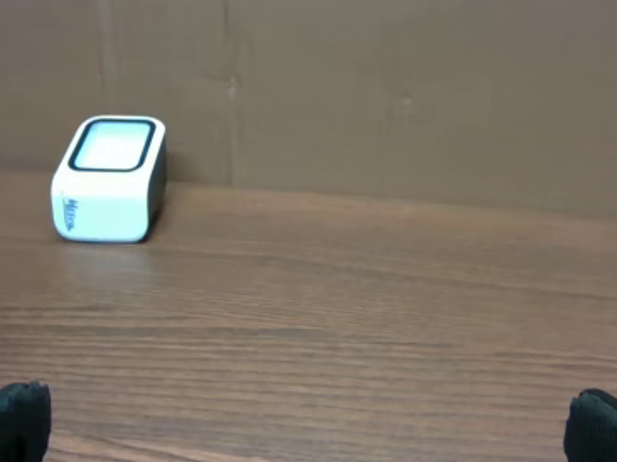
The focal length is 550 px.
[request] lateral offset of the small white barcode scanner at (107,189) from the gripper fingers (centimetres)?
[reply] Estimate: 18.3 cm to the left.
[request] How far ahead of your fingertips is the small white barcode scanner at (107,189), counting only the way the gripper faces (centimetres)?
[reply] Looks like 38.4 cm.
